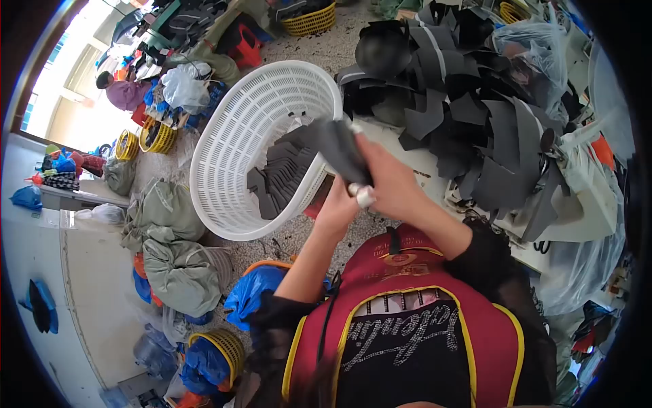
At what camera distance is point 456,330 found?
15.4 centimetres

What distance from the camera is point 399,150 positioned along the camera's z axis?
576 millimetres

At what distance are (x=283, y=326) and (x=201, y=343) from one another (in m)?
1.430

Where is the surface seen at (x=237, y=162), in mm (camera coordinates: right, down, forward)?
(-346, -174, 794)

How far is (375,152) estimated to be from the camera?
26.4 centimetres

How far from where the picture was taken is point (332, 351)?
186 millimetres

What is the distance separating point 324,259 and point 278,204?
1.639ft

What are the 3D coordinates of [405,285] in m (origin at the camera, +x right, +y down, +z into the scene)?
(0.106, 0.102, 0.237)

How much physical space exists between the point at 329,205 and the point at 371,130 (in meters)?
0.395

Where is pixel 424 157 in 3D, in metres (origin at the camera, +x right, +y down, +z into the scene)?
(0.296, -0.137, 0.540)

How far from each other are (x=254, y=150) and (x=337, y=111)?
46.4 cm

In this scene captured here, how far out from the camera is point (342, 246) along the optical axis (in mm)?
1276

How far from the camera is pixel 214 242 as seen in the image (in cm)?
141.9

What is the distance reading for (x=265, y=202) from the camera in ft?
2.595

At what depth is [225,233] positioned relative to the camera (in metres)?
0.556

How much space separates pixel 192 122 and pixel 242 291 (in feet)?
5.720

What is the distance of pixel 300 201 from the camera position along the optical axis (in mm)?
510
